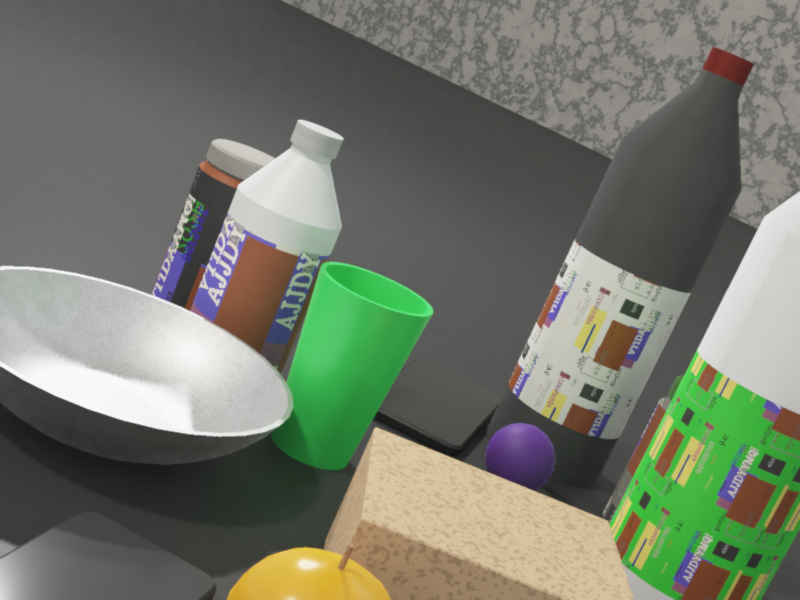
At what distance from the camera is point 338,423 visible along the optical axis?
67.7 cm

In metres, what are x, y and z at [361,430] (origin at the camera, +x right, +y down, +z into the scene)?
(-0.022, 0.076, 0.691)

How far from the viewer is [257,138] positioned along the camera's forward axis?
1.655 meters

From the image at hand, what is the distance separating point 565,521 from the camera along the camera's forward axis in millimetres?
574

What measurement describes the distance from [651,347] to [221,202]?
1.012ft

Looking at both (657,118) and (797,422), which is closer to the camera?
(797,422)

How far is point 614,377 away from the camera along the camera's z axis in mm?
810

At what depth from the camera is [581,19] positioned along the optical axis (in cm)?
439.6

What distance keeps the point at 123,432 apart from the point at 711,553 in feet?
0.978

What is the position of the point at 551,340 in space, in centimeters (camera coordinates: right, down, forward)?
(10.5, 2.8, 82.1)

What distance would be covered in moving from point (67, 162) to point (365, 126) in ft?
3.959

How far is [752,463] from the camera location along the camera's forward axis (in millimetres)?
591

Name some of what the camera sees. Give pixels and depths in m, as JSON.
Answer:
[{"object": "phone", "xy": [437, 407], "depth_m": 0.850}, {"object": "ball", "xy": [521, 455], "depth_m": 0.750}]

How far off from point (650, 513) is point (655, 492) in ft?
0.037

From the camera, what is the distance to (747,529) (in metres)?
0.598

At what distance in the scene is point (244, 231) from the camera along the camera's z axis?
717 millimetres

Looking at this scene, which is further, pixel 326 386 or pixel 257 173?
pixel 257 173

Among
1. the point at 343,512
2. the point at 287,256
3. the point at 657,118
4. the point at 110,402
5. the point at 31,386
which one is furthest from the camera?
the point at 657,118
